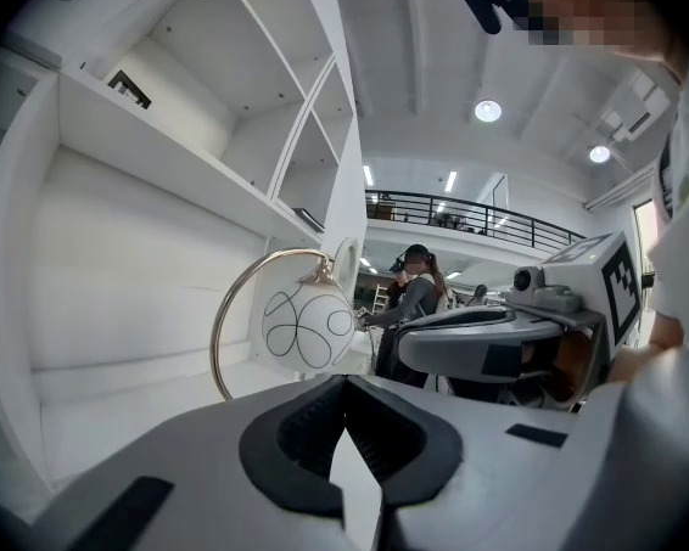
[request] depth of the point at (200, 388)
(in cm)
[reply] 38.4 cm
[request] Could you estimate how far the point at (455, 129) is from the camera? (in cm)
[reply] 348.7 cm
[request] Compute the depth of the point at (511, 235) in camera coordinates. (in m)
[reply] 3.601 m
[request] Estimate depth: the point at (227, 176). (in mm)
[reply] 260 mm
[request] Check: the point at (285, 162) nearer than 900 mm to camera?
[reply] yes
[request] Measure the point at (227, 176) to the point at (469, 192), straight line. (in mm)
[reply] 6284 mm
